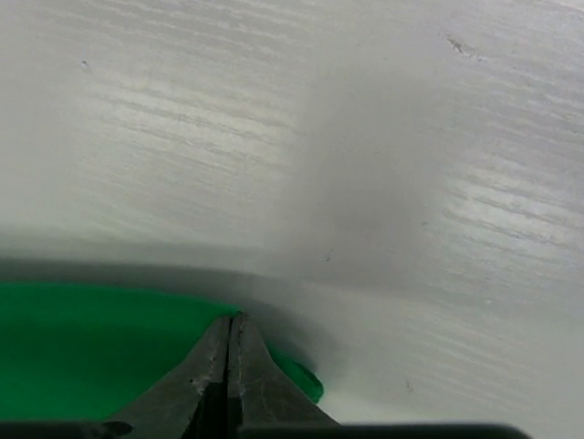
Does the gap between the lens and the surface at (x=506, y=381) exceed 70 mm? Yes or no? yes
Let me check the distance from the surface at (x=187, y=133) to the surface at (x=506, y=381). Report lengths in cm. roughly 12.4 cm
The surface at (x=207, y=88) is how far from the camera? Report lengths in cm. roughly 14.2 cm
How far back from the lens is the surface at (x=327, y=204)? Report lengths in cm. roughly 15.2 cm
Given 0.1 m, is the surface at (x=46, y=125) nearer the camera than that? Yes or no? no
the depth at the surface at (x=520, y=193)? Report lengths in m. roughly 0.140 m
